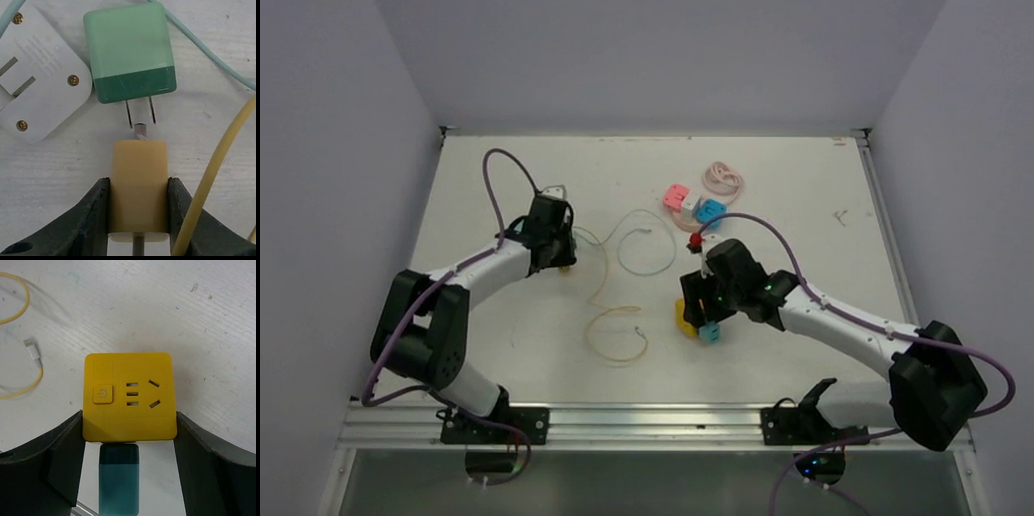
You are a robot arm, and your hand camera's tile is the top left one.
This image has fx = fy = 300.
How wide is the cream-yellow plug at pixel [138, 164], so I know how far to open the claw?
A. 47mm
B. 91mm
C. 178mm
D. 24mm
D
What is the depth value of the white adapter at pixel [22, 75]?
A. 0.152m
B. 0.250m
A
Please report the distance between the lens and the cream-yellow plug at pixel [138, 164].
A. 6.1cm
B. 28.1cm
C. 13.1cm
C
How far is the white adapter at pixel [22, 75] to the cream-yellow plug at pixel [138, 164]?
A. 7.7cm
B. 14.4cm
A
